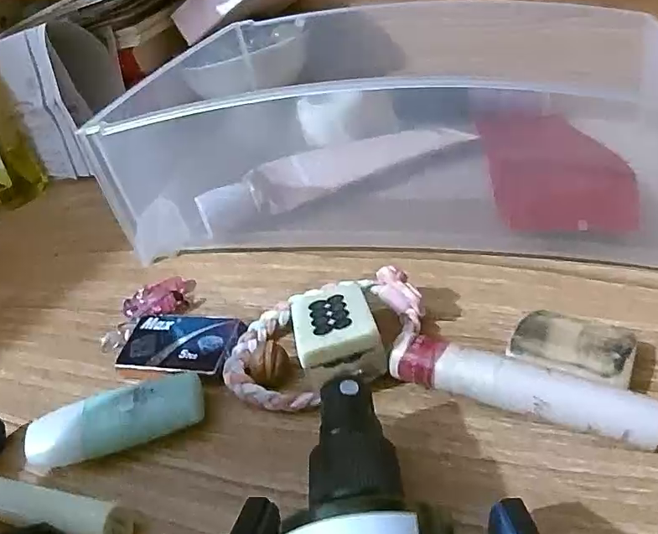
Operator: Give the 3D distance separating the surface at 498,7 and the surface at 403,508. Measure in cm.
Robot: 27.9 centimeters
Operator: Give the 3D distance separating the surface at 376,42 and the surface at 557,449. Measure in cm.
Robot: 25.9 centimeters
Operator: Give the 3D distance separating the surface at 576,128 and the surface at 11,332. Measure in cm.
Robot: 27.7 centimeters
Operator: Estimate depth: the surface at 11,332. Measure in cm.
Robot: 24.2 centimeters
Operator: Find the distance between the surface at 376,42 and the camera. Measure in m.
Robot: 0.300 meters
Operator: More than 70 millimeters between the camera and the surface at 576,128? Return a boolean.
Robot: True
